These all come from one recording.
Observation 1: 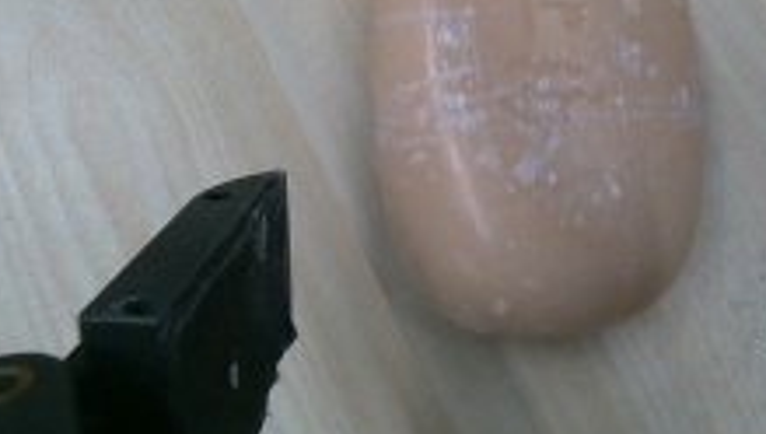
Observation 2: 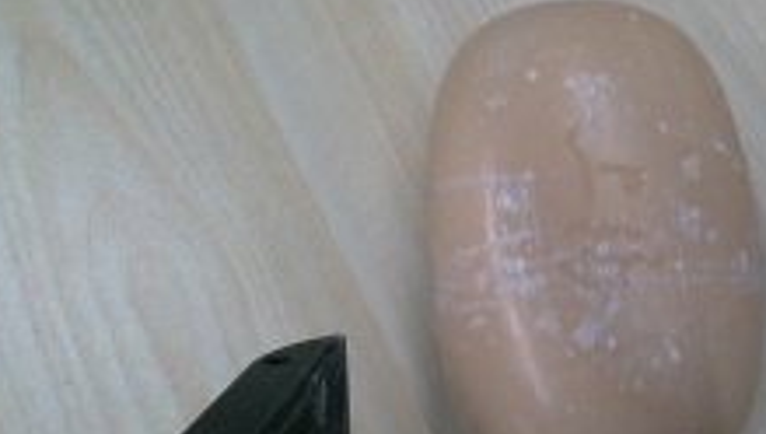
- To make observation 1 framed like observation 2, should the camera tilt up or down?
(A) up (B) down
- A
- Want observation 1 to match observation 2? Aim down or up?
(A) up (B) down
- A
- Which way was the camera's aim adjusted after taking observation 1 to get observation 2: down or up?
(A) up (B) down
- A
